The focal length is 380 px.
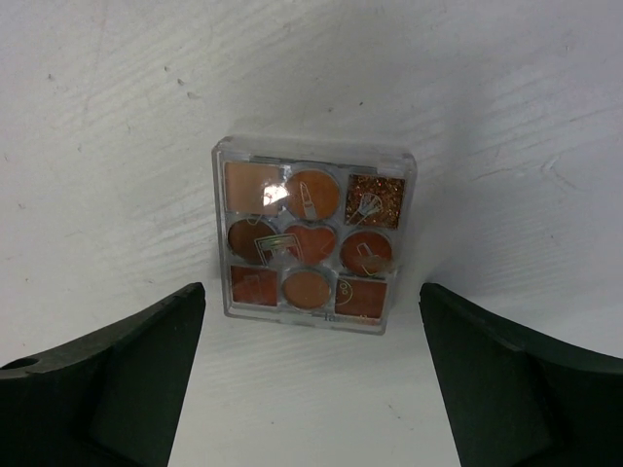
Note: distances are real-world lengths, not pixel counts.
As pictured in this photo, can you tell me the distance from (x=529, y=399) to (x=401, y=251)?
6.9 centimetres

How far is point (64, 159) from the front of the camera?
0.138m

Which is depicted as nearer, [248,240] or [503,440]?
[503,440]

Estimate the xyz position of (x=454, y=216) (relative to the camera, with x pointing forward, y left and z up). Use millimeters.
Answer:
(132, -48, 7)

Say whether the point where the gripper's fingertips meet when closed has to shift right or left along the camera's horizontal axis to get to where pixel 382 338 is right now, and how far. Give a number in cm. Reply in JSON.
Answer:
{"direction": "right", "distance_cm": 3.0}

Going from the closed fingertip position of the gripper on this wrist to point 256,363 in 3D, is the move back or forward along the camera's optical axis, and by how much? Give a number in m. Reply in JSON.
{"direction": "forward", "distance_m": 0.030}

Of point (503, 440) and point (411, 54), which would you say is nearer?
point (503, 440)

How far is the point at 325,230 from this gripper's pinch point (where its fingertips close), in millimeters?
30

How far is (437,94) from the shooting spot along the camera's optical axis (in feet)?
0.374

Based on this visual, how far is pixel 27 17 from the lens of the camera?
0.116 m

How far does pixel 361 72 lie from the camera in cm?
11.3

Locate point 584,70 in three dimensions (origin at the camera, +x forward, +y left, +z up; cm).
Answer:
(10.7, -7.6, 4.7)

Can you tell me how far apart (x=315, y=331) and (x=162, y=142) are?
0.097 m

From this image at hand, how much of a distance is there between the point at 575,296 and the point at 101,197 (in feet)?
0.600

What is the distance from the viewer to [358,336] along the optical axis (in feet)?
0.536

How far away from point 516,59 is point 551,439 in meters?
0.096

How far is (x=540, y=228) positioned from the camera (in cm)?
13.1

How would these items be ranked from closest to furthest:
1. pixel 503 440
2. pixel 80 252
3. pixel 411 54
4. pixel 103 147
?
pixel 503 440, pixel 411 54, pixel 103 147, pixel 80 252

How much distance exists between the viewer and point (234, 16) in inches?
4.32

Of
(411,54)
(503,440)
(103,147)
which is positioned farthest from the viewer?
(103,147)

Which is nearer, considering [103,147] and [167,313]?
[167,313]

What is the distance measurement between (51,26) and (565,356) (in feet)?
0.535

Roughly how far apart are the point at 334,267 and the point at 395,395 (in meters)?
0.081

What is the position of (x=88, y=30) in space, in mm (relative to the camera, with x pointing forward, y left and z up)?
(116, 70, 63)

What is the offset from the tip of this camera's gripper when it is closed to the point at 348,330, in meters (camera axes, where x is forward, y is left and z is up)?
(0.004, -0.015, -0.014)

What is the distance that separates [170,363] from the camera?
11.4 cm

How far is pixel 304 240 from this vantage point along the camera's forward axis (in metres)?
0.137
